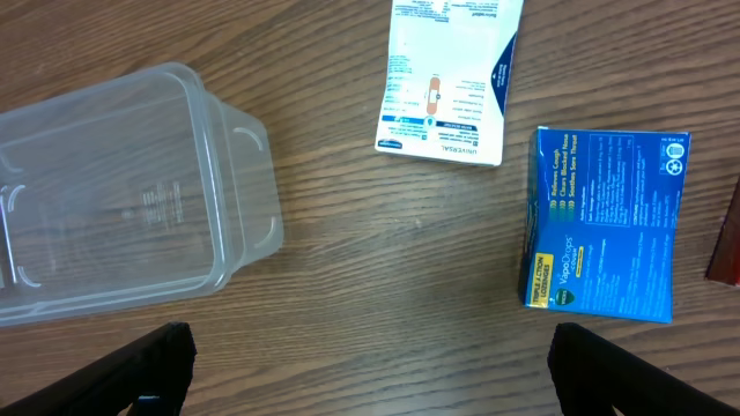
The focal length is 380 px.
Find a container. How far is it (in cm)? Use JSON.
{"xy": [140, 201], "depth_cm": 33.5}
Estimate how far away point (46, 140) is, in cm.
35.8
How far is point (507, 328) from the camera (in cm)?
26.5
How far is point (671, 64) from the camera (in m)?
0.24
